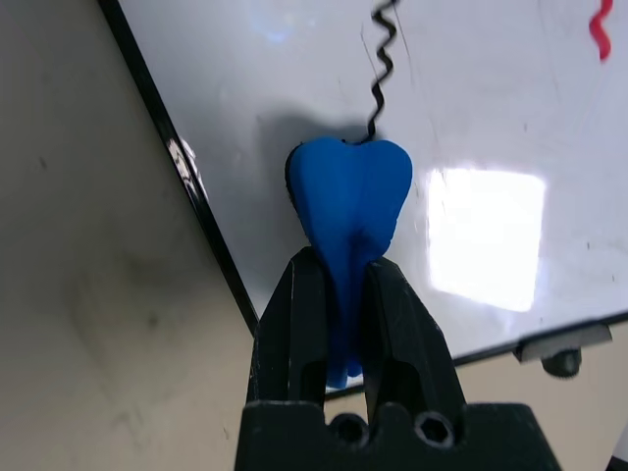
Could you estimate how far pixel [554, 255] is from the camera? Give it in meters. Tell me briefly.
Pixel [554, 255] has a depth from the camera of 0.159 meters.
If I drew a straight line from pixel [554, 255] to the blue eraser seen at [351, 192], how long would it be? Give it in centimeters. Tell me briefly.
The distance separating pixel [554, 255] and the blue eraser seen at [351, 192] is roughly 10.6 centimeters.
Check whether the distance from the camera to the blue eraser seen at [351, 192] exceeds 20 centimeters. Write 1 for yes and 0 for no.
0
